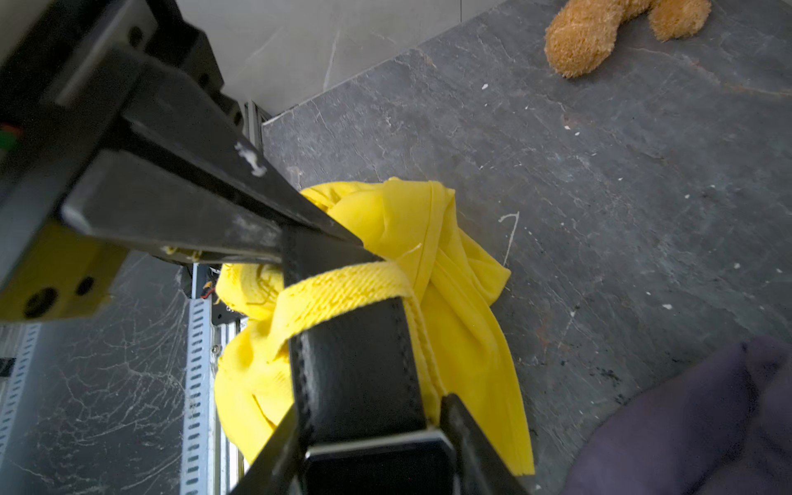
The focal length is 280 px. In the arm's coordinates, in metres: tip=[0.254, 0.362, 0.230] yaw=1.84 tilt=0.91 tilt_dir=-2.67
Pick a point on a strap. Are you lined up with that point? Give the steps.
Strap: pixel (353, 363)
Going straight down, the gripper lands at: (383, 406)
Gap right in the image ~ 0.000 m
Gap up in the image ~ 0.011 m
Image right, in the arm's axes = (cos(yaw), sin(yaw)) = (cos(1.84), sin(1.84)) = (-0.266, 0.964)
Image up, in the arm's axes = (-sin(yaw), cos(yaw)) = (-0.964, -0.266)
Move = gap right * image right + gap up * image up = 0.000 * (-0.266, 0.964) + 0.011 * (-0.964, -0.266) = (-0.011, -0.003) m
Target = tip + move = (0.254, 0.362) + (-0.011, -0.003) = (0.243, 0.359) m
Length of the move = sqrt((-0.011)**2 + (-0.003)**2) = 0.011 m
Lined up (within 0.02 m)? 0.011 < 0.02, so yes
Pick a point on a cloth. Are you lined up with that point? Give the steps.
Cloth: pixel (438, 269)
Going straight down, the gripper lands at: (383, 406)
Gap right in the image ~ 0.015 m
Gap up in the image ~ 0.108 m
Image right, in the arm's axes = (cos(yaw), sin(yaw)) = (cos(1.84), sin(1.84)) = (-0.266, 0.964)
Image up, in the arm's axes = (-sin(yaw), cos(yaw)) = (-0.964, -0.266)
Move = gap right * image right + gap up * image up = 0.015 * (-0.266, 0.964) + 0.108 * (-0.964, -0.266) = (-0.108, -0.014) m
Target = tip + move = (0.254, 0.362) + (-0.108, -0.014) = (0.146, 0.348) m
Length of the move = sqrt((-0.108)**2 + (-0.014)**2) = 0.109 m
Lined up (within 0.02 m)? 0.109 >= 0.02, so no
